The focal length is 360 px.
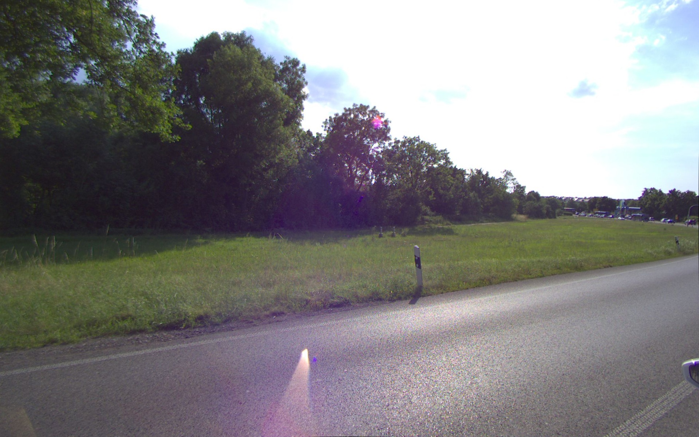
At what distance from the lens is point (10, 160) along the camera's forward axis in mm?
21371

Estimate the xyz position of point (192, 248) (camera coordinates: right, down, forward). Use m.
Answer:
(-8.11, 1.33, 18.15)

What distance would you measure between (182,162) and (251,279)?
23.7 meters

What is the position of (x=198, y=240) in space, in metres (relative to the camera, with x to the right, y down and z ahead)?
(-9.28, 1.12, 21.60)

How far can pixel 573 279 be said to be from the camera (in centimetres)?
949

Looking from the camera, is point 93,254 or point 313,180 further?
point 313,180

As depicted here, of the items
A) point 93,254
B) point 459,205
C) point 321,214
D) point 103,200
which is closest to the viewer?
point 93,254

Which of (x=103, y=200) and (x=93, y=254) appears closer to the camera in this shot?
(x=93, y=254)

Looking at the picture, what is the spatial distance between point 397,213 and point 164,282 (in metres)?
43.7

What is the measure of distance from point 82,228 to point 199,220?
9.46 metres

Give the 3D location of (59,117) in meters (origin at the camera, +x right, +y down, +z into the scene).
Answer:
(-5.09, -1.74, 6.23)

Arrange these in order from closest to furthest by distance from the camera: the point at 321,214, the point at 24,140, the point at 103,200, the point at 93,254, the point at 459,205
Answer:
the point at 93,254
the point at 24,140
the point at 103,200
the point at 321,214
the point at 459,205

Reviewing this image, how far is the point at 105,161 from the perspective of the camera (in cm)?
2798

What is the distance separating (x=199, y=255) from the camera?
16539 mm

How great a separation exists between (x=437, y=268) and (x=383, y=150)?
40.9m

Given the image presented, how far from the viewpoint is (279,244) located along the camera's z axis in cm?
2154

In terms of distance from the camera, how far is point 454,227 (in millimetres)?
48043

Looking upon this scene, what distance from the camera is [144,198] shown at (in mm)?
26915

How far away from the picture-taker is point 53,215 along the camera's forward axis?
22.7m

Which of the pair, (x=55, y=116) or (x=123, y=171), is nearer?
(x=55, y=116)

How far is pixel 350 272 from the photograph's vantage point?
32.6ft

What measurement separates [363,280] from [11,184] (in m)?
25.9

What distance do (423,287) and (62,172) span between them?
26.9 metres
